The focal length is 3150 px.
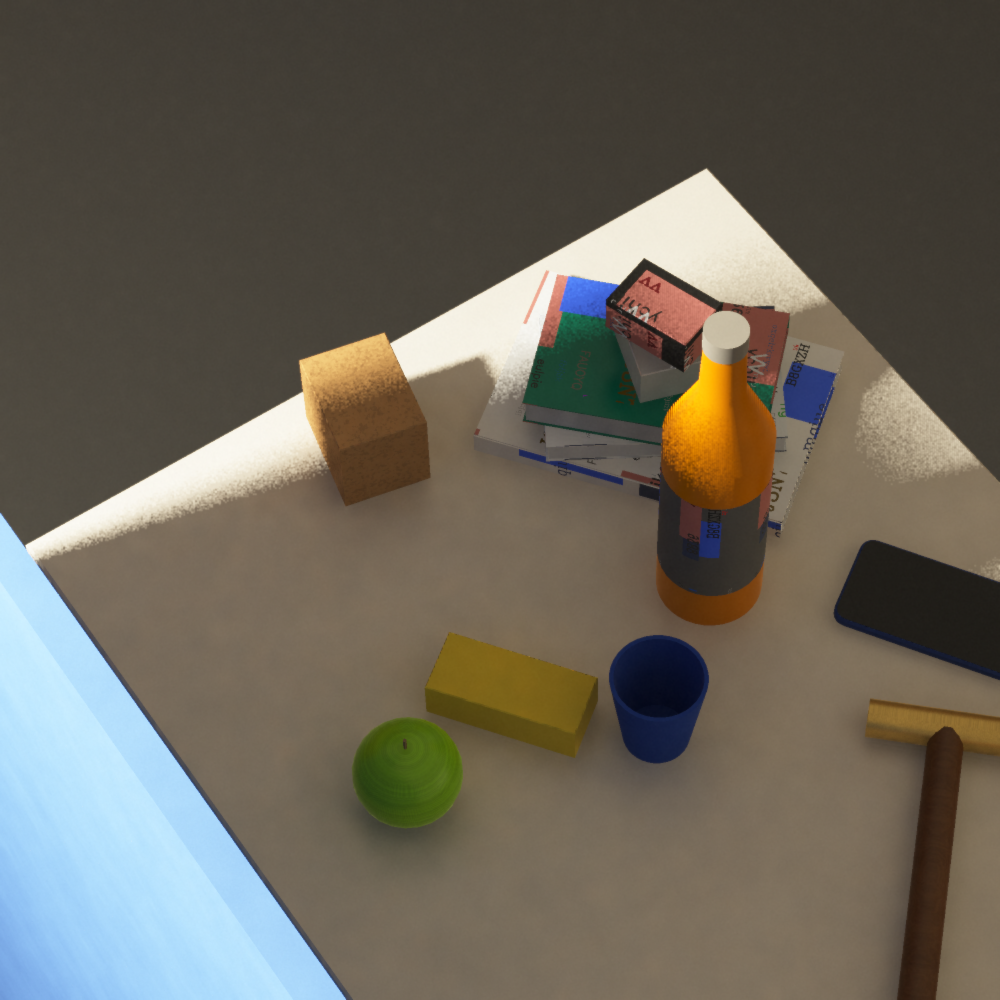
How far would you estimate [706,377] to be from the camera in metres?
2.029

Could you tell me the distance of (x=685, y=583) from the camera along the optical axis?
2.195 m

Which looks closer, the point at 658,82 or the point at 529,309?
the point at 529,309

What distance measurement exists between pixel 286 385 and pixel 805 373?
95.6 centimetres

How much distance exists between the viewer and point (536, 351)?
2291 millimetres

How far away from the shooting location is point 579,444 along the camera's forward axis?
2.274m

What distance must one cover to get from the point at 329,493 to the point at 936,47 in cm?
134.7

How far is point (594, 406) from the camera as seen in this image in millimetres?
2263

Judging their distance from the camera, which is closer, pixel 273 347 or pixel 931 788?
pixel 931 788

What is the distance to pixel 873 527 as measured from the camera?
227.5cm

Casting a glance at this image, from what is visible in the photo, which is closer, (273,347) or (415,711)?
(415,711)

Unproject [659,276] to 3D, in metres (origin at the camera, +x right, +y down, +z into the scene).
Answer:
(0.113, -0.159, 2.241)

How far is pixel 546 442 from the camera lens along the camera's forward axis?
2.276m

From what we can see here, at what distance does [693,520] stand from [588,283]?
27.2 centimetres

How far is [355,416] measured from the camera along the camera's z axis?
2.248 m

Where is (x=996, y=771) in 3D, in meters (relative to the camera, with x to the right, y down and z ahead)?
(0.341, 0.186, 2.164)

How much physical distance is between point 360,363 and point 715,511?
12.35 inches
